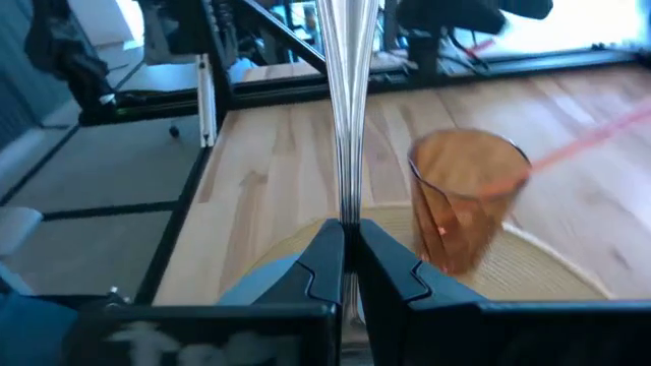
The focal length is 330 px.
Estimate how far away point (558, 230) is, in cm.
32.9
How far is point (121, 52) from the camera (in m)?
3.236
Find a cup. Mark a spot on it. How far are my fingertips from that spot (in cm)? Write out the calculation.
Where the fingertips would meet: at (356, 238), depth: about 10.9 cm
Cup: at (469, 166), depth: about 28.0 cm
Forward = object depth - fingertip depth = 28.0 - 10.9 = 17.1 cm
Right of the fingertips: about 11.2 cm
Down from the fingertips: about -3.1 cm
Straight-line distance = sqrt(forward^2 + right^2 + down^2) = sqrt(17.1^2 + 11.2^2 + (-3.1)^2) = 20.7 cm
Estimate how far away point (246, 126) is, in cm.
54.4
